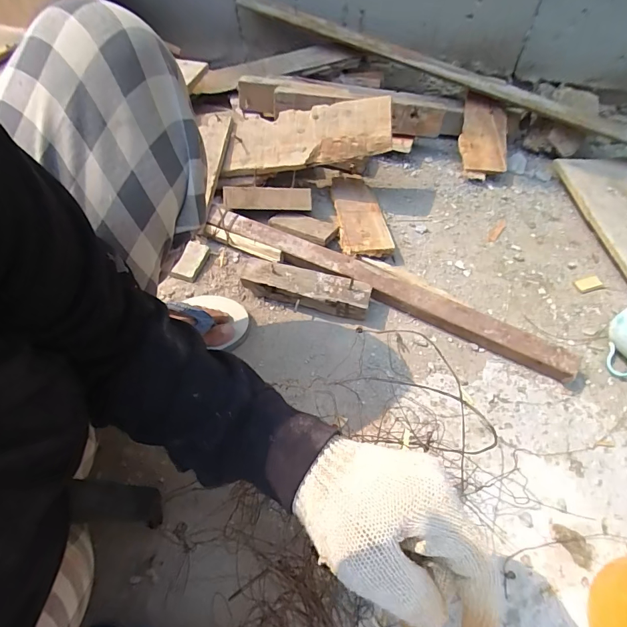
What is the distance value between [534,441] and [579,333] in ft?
0.630

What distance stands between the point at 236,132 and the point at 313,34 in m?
0.306

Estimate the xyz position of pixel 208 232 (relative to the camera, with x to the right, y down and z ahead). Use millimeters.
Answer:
(-183, -142, 675)

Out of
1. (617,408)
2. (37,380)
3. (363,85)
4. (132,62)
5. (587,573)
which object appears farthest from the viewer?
(363,85)

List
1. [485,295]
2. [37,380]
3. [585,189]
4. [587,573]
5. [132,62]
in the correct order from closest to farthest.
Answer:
[37,380] → [132,62] → [587,573] → [485,295] → [585,189]

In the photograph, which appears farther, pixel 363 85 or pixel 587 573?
pixel 363 85

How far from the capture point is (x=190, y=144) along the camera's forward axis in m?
0.314

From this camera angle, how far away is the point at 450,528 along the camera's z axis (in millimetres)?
200

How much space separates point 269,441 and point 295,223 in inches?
19.79

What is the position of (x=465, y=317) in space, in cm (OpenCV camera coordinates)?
(21.4, 0.5, 54.3)

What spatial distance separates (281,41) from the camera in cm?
85.2

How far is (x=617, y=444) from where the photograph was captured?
0.482m

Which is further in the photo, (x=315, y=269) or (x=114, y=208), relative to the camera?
(x=315, y=269)

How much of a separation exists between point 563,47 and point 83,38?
0.801 m

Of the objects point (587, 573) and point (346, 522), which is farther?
point (587, 573)

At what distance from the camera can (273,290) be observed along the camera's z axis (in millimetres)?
588

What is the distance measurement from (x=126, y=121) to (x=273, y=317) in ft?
1.192

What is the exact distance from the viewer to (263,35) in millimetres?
892

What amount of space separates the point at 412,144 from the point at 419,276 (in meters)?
0.313

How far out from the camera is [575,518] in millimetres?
440

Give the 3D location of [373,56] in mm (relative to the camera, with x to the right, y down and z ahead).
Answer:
(122, -525, 784)

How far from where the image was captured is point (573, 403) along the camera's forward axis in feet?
1.676

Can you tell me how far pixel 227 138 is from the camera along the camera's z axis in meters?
0.689
